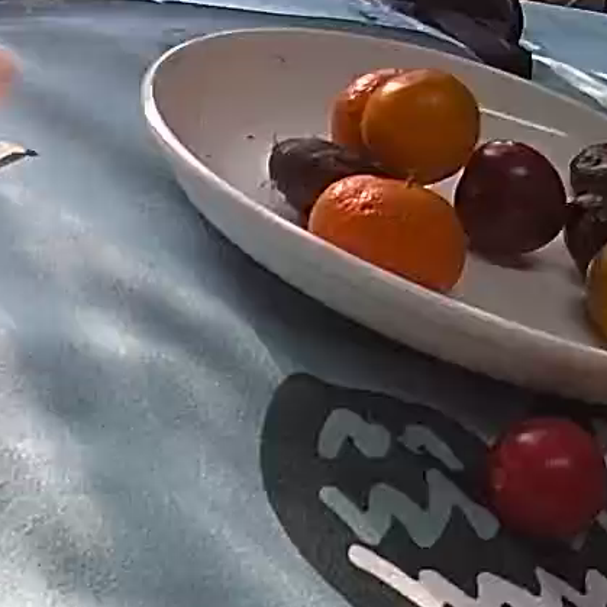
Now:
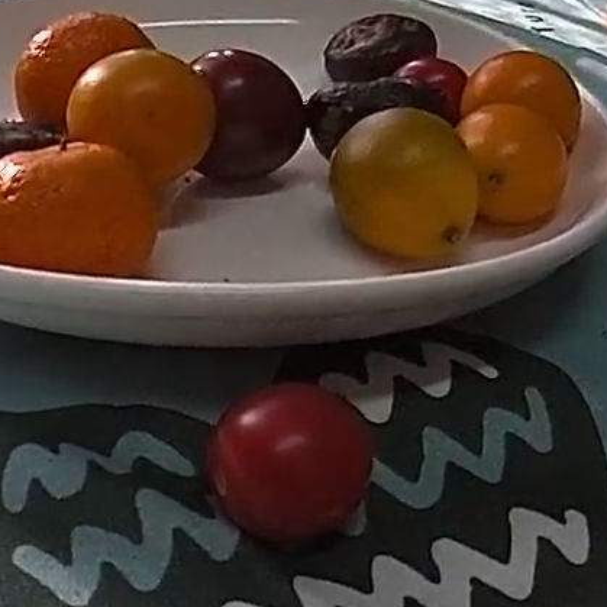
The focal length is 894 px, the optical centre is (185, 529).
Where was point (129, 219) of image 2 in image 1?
[447, 257]
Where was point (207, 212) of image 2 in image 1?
[477, 269]
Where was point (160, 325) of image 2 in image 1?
[471, 347]
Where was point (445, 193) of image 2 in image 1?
out of view
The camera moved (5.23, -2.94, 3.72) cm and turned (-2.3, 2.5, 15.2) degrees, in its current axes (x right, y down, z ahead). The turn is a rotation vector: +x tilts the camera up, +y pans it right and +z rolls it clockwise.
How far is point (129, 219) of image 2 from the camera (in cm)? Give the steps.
Match in image 1: (447, 257)
Lens distortion: too large to triangulate
Depth by eye ≈ 19.4 cm
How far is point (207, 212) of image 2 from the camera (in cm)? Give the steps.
Match in image 1: (477, 269)
Lens distortion: too large to triangulate
Depth by eye ≈ 24.2 cm
